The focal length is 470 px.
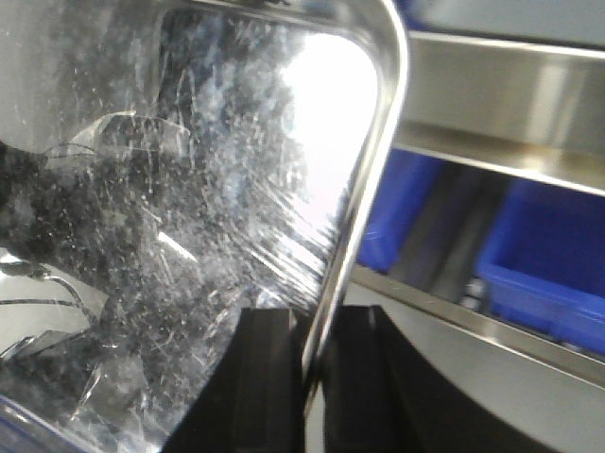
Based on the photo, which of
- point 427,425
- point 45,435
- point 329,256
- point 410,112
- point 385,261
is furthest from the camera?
point 385,261

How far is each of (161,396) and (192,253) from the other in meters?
0.04

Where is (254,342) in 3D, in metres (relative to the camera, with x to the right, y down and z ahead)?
(-0.010, 0.026, 0.093)

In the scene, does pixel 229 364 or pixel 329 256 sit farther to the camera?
pixel 329 256

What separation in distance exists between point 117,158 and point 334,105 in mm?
85

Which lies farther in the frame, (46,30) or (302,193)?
(46,30)

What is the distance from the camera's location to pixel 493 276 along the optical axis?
0.62 meters

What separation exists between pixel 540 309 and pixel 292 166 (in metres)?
0.64

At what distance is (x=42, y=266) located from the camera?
0.590 ft

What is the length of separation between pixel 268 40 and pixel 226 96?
2.1 cm

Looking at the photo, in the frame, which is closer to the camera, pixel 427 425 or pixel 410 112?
pixel 427 425

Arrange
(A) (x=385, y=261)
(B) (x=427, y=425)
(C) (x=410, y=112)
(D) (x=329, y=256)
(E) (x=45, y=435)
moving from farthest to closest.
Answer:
(A) (x=385, y=261)
(C) (x=410, y=112)
(E) (x=45, y=435)
(D) (x=329, y=256)
(B) (x=427, y=425)

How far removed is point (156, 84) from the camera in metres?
0.16

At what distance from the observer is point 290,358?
0.297 feet

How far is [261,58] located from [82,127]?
0.262 feet

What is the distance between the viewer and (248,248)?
12.8 centimetres

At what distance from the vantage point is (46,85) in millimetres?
182

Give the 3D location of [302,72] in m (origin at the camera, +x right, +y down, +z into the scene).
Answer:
(-0.001, -0.037, 0.127)

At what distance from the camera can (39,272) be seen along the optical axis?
7.09 inches

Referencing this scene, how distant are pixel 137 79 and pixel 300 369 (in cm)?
11.9

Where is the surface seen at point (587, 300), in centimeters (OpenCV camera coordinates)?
(34.2, 11.0, 57.9)

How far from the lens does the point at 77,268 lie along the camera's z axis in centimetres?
16.7

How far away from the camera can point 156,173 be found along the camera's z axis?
0.509 feet
